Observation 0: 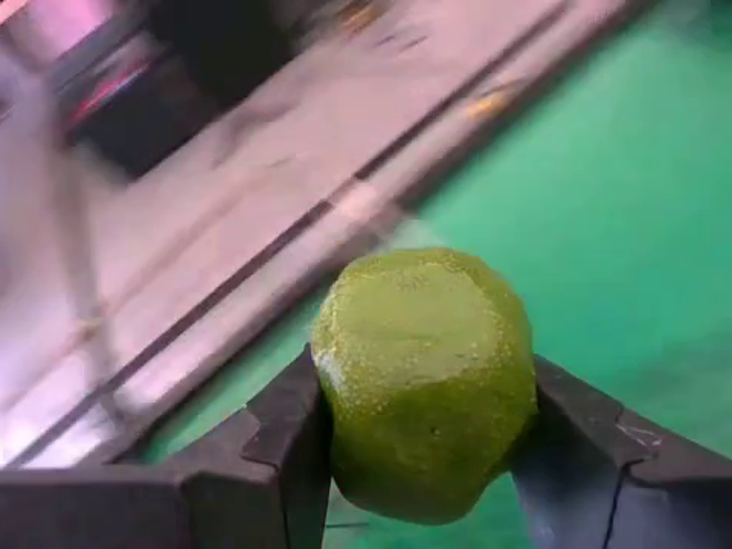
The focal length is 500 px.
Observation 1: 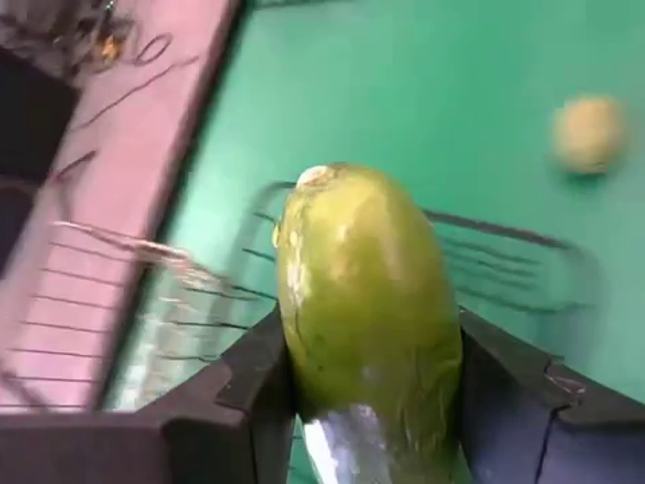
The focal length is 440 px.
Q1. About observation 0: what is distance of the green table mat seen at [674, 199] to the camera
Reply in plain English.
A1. The green table mat seen at [674, 199] has a depth from the camera of 349 millimetres.

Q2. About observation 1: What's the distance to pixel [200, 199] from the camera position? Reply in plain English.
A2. Pixel [200, 199] has a depth from the camera of 523 millimetres.

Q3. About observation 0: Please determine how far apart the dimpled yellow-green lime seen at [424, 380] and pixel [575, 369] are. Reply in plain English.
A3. In the real scene, the dimpled yellow-green lime seen at [424, 380] and pixel [575, 369] are separated by 269 millimetres, point to point.

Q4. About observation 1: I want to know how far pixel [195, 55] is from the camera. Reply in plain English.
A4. Pixel [195, 55] lies at roughly 611 millimetres from the camera.

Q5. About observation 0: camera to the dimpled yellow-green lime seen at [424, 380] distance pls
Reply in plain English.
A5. The range from the camera to the dimpled yellow-green lime seen at [424, 380] is 78 millimetres.

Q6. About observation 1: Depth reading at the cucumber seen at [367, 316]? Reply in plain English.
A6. The cucumber seen at [367, 316] sits 76 millimetres from the camera.

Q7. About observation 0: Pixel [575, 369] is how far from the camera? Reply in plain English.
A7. Pixel [575, 369] lies at roughly 313 millimetres from the camera.

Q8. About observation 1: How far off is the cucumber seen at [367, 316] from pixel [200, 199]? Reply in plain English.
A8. Going straight from pixel [200, 199] to the cucumber seen at [367, 316] covers 477 millimetres.

